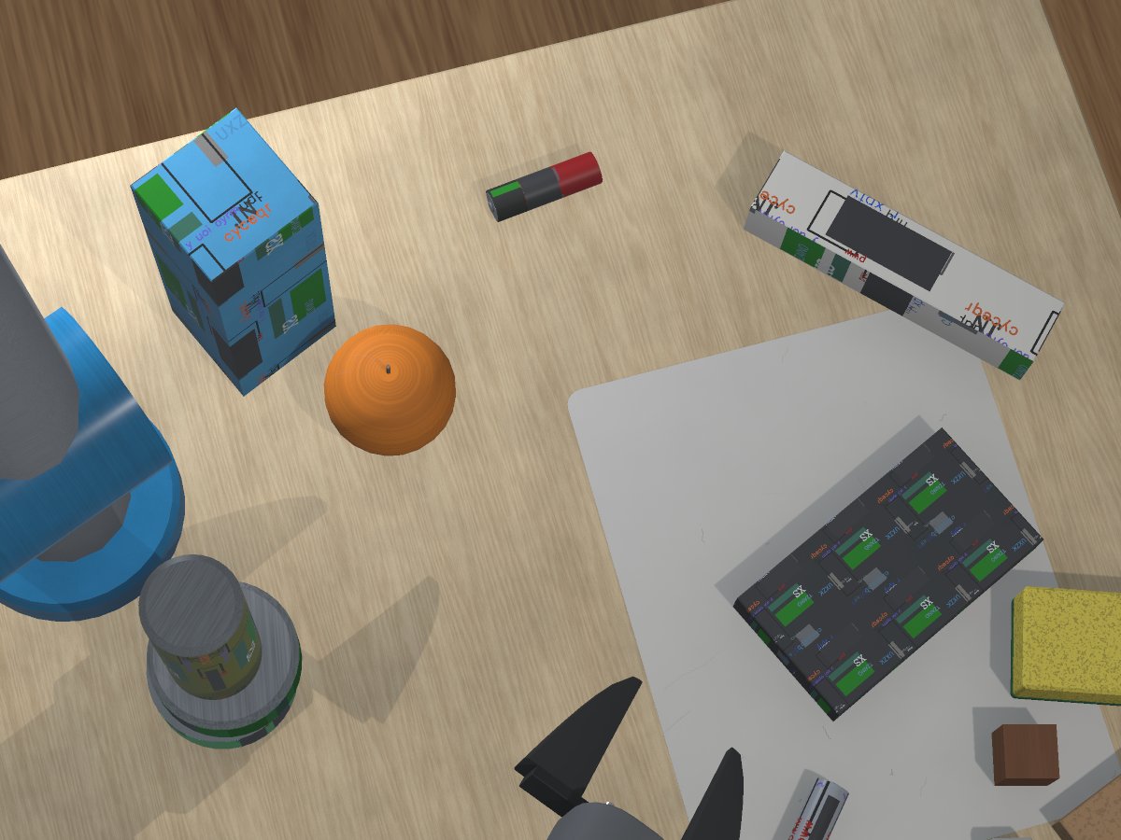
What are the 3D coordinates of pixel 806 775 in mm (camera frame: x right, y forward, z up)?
(144, 1435, -207)

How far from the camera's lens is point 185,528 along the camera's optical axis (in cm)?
146.2

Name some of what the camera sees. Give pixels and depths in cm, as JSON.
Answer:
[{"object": "block", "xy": [1025, 755], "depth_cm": 141.2}, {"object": "battery", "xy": [544, 187], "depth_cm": 151.1}]

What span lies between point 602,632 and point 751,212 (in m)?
0.272

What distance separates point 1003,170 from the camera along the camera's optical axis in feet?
5.083

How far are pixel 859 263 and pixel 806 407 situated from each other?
0.306 ft

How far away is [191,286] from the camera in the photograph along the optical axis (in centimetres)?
136.1

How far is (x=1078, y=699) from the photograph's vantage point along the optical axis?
1.442m

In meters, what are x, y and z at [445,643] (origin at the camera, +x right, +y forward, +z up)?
(-0.068, 1.449, -0.132)

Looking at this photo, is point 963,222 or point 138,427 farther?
point 963,222

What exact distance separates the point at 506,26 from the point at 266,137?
2.697ft

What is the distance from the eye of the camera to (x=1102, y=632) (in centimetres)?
143.0

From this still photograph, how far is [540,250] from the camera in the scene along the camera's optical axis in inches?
59.89

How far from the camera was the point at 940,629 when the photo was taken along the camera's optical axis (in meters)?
1.453

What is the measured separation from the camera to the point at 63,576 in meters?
1.415

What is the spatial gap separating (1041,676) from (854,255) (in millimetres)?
275

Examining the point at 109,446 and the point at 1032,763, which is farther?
the point at 1032,763
